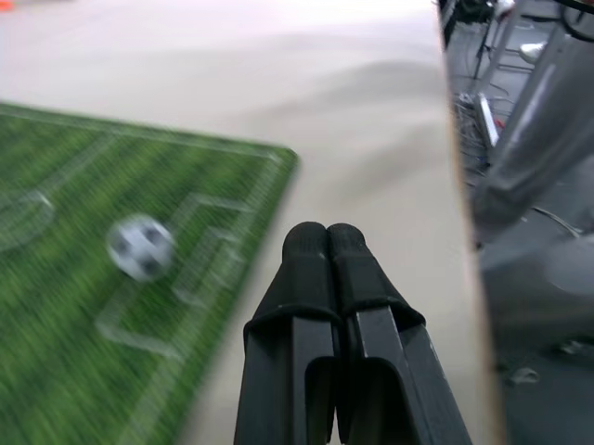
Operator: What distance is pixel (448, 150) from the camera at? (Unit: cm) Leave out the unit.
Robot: 23
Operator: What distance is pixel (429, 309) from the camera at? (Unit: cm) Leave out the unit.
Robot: 14
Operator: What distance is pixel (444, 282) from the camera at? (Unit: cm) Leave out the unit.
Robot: 15
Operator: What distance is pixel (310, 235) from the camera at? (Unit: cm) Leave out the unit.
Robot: 9
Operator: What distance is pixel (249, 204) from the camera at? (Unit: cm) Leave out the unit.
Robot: 19
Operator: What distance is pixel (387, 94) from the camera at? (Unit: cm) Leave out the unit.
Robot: 30
